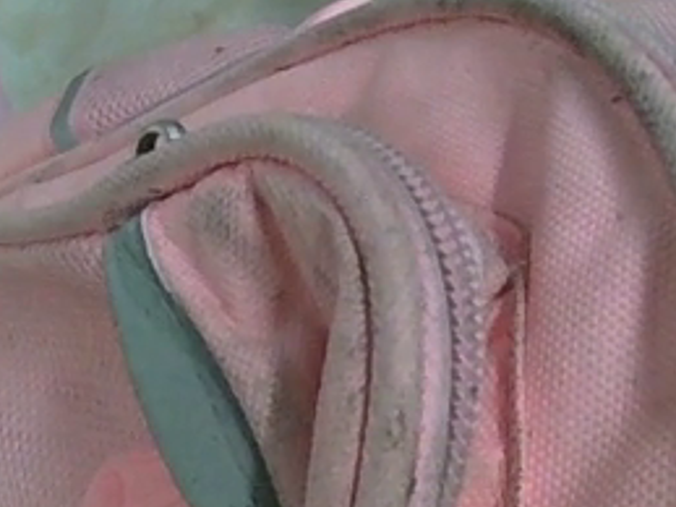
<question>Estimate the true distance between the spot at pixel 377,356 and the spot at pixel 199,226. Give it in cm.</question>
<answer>The distance is about 3.6 cm.</answer>
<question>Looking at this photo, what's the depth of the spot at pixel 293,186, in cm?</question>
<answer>Approximately 9.9 cm.</answer>
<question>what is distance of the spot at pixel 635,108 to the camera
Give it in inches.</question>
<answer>That's 4.0 in.</answer>
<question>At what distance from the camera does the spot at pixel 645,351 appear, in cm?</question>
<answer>The camera is 9.3 cm from the spot at pixel 645,351.</answer>
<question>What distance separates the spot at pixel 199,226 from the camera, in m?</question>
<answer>The spot at pixel 199,226 sits about 0.111 m away.</answer>
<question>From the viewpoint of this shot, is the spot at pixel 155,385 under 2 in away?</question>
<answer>Nope</answer>
